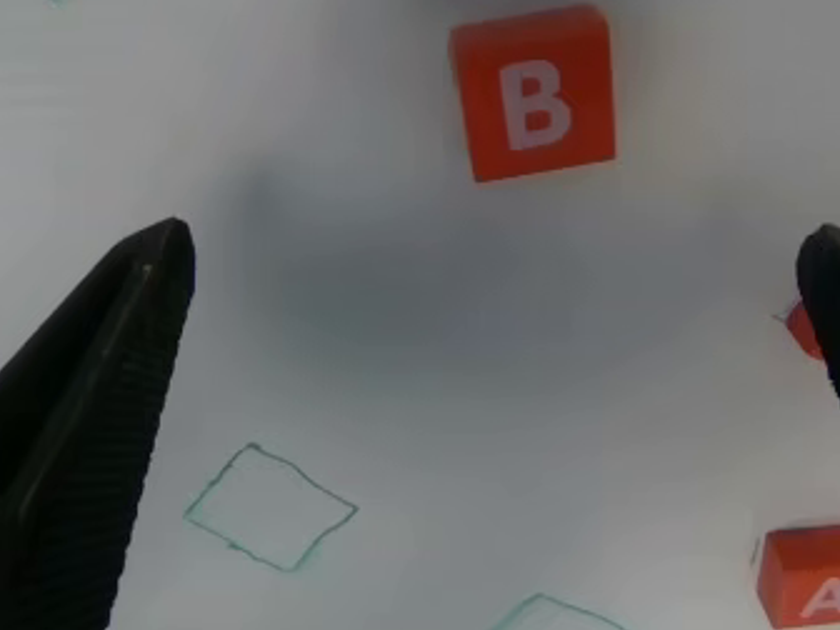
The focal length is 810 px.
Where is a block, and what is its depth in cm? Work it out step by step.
Pixel: (528, 58)
Edges: (524, 17), (550, 167)
Size in pixels = √((550 − 524)² + (167 − 17)²) = 152 px
Physical size ≈ 3.0 cm
Distance = focal length × physical size / size in pixels = 810 × 3.0 / 152 = 16.0 cm
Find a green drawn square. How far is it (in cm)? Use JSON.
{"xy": [251, 466], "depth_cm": 22.6}
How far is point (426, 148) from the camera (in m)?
0.180
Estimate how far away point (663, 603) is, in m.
0.268
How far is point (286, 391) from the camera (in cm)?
21.3
